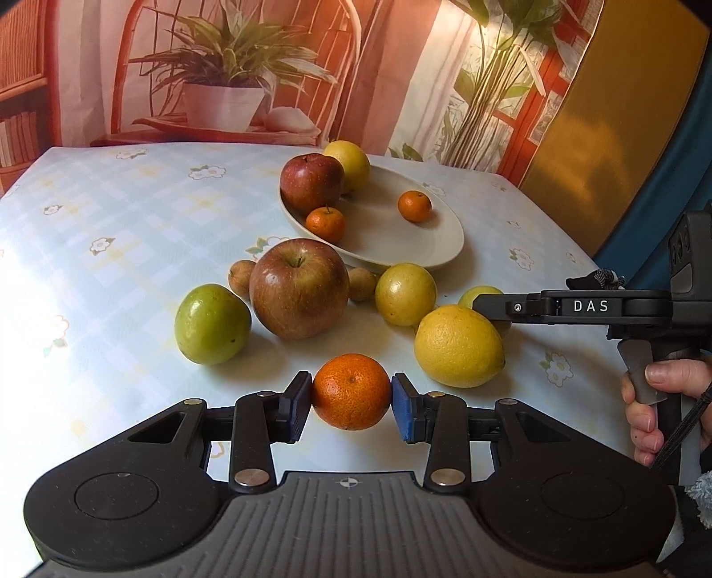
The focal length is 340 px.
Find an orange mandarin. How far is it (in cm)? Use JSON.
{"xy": [351, 391], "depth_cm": 13.9}
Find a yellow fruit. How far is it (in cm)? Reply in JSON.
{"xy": [405, 293], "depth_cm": 23.0}
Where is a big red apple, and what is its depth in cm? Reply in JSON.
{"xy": [298, 289], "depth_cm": 18.5}
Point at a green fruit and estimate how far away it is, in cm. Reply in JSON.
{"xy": [211, 324], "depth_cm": 16.9}
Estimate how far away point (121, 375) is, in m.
0.17
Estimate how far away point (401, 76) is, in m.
0.50
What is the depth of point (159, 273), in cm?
23.0
